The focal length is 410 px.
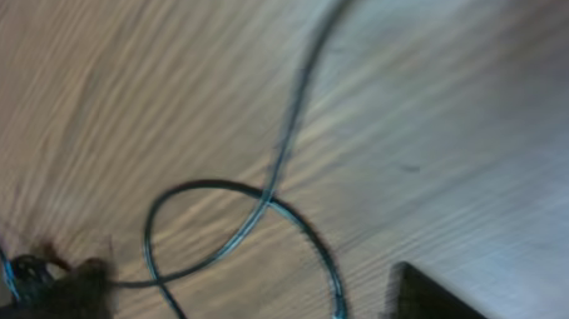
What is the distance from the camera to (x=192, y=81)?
242 mm

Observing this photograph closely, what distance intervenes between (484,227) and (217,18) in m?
0.178

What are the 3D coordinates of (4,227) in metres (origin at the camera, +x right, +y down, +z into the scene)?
(-0.284, 0.069, 0.396)

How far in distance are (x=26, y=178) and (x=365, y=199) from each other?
29.7 cm

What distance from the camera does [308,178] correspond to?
0.240 metres

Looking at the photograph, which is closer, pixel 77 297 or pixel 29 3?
pixel 77 297

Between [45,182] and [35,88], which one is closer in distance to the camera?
[35,88]

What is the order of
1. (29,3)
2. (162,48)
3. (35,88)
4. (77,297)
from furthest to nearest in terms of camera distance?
(35,88), (29,3), (162,48), (77,297)

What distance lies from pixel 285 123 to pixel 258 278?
0.394 feet

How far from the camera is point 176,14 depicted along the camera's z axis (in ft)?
0.745

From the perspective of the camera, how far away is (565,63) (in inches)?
6.80

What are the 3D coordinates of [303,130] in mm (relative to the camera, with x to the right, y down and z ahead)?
(10, -16, 229)

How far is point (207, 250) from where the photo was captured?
29.7cm

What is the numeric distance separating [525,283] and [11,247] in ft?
1.466

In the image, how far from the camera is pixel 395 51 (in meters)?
0.194

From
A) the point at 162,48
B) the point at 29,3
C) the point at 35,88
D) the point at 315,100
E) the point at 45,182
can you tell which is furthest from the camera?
the point at 45,182

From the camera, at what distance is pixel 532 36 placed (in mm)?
173

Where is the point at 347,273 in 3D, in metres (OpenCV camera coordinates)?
(0.038, 0.070, 0.259)

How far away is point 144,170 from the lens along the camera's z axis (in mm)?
288

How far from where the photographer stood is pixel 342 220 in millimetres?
244

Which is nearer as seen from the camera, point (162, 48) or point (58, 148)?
point (162, 48)

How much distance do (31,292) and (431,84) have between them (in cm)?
38.2

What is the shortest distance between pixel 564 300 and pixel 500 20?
0.144 meters
